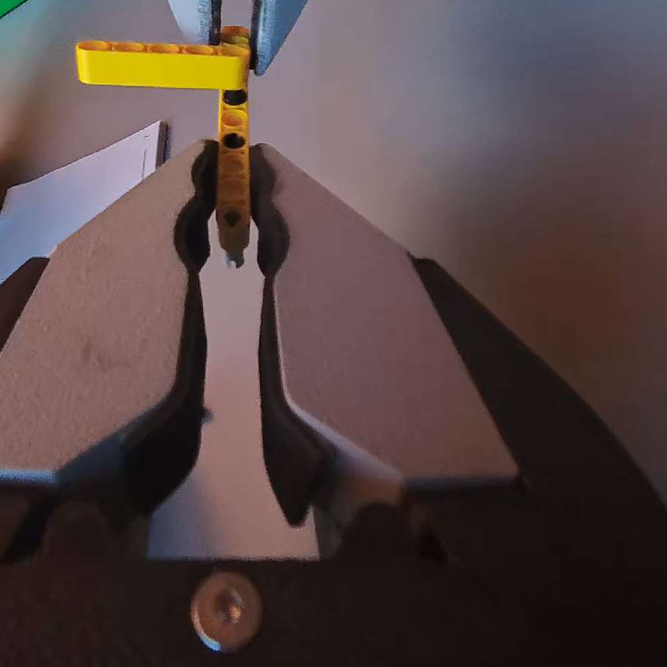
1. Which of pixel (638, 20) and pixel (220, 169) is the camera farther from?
Pixel (638, 20).
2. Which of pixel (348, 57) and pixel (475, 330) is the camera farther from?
Pixel (348, 57).
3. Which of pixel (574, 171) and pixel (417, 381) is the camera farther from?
Pixel (574, 171).
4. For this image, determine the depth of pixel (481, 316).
3.6 inches.
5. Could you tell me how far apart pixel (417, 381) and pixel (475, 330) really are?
0.5 inches.
